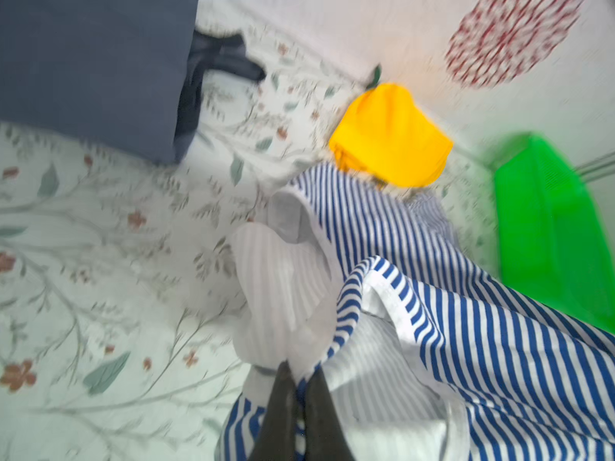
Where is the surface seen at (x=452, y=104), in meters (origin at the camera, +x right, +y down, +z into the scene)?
(0.291, -0.237, 0.514)

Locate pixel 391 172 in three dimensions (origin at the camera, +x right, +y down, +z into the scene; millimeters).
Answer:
(129, -84, 397)

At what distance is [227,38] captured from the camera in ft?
1.03

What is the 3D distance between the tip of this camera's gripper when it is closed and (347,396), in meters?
0.02

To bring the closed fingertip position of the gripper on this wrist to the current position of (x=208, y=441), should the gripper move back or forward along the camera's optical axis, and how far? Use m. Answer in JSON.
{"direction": "forward", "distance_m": 0.118}

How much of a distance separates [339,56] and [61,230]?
0.45 meters

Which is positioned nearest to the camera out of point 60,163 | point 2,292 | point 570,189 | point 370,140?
point 2,292

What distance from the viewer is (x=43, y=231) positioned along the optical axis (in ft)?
0.67

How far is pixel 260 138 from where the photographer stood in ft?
1.05

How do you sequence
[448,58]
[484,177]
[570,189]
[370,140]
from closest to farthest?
[370,140]
[448,58]
[484,177]
[570,189]

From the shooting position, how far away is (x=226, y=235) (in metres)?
0.27

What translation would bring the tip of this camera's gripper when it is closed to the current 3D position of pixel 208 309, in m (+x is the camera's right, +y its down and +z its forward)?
(-0.092, 0.019, 0.145)

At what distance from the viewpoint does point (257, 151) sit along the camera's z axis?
31.4cm

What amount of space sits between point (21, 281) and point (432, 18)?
56.7cm

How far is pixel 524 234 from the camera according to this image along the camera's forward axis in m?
0.48

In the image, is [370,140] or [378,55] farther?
[378,55]

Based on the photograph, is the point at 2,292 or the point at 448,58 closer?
the point at 2,292

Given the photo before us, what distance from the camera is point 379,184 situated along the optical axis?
0.39 m

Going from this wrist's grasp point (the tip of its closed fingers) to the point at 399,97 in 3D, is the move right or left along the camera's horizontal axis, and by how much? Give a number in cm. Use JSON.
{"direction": "right", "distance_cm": 16.3}

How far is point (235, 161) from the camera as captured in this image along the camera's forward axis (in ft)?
0.97

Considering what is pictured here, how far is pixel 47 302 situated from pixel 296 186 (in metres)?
0.24

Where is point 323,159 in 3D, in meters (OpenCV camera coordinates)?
(0.021, -0.093, 0.358)

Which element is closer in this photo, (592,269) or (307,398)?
(307,398)

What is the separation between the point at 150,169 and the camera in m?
0.25

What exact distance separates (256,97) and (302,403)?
0.34 m

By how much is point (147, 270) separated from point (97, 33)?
0.662 ft

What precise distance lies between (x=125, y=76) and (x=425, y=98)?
0.50 metres
